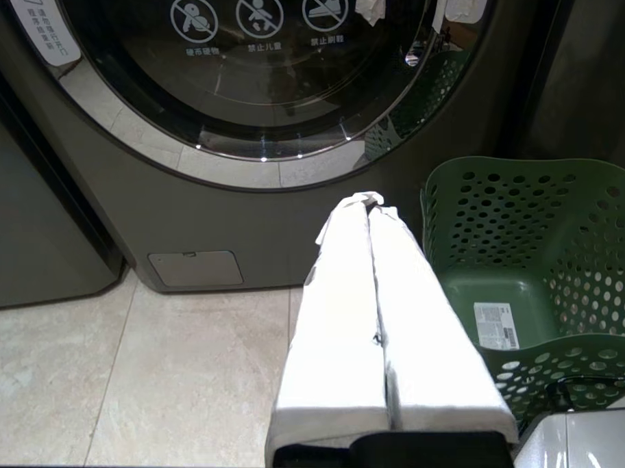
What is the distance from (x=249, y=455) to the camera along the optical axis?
726 millimetres

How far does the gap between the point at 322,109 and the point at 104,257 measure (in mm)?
556

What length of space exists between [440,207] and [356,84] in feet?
0.968

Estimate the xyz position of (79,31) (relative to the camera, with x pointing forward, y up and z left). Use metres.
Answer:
(0.498, 0.224, 0.257)

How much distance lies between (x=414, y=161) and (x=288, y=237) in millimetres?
256

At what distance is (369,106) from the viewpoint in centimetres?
60.6

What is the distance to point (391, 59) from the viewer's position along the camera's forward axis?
55.9cm

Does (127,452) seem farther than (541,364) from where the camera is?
Yes

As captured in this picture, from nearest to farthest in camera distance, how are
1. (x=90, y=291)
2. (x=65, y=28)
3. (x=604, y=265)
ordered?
(x=65, y=28) < (x=604, y=265) < (x=90, y=291)

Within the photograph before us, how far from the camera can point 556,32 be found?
561 millimetres

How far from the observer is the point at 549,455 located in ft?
1.550

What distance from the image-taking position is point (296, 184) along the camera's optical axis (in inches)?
26.98

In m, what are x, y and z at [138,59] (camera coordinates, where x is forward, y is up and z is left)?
(0.536, 0.209, 0.207)

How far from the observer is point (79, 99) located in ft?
1.829

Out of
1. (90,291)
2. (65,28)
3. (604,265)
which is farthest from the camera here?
(90,291)

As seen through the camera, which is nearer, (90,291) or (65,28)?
(65,28)

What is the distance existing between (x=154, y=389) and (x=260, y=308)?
0.793 feet

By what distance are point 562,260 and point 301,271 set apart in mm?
476

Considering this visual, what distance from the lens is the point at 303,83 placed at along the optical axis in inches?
22.68

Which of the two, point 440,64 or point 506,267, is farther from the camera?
point 506,267

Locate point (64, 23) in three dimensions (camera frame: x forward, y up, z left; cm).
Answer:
(48.9, 22.8, 26.8)

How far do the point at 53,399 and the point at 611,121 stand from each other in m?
1.030

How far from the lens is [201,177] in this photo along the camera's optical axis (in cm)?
66.2
